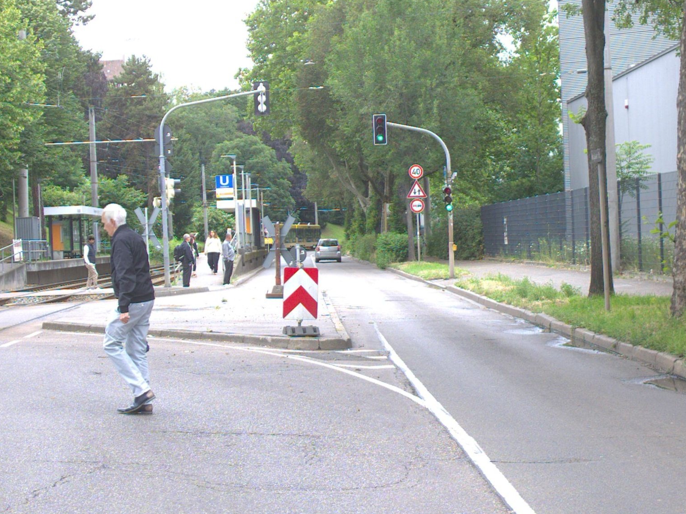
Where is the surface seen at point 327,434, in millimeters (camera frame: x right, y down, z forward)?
(-119, 1373, 12067)

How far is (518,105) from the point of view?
80.1m

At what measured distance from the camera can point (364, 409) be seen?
13861 millimetres

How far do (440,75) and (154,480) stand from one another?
5862cm

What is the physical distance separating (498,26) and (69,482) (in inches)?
2544

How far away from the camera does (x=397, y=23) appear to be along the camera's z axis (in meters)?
67.8

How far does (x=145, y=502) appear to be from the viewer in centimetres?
889

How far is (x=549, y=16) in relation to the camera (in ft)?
238

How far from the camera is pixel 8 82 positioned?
2266 inches

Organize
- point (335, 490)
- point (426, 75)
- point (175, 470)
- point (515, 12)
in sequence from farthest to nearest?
1. point (515, 12)
2. point (426, 75)
3. point (175, 470)
4. point (335, 490)

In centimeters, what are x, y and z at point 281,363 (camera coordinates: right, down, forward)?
(-75, 129, 1891)

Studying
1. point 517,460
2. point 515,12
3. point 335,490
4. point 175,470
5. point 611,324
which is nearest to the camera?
point 335,490

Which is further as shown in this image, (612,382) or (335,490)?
(612,382)

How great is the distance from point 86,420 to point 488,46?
204ft

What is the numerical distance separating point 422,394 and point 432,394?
15 centimetres

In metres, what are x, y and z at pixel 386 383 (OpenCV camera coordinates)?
(0.47, 1.34, 16.45)

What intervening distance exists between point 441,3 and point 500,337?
45798mm

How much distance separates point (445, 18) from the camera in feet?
241

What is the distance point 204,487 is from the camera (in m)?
9.52

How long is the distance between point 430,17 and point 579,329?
4372 cm

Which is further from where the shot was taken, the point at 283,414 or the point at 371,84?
the point at 371,84

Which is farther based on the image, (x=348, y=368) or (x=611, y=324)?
(x=611, y=324)

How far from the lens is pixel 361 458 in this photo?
1075 centimetres
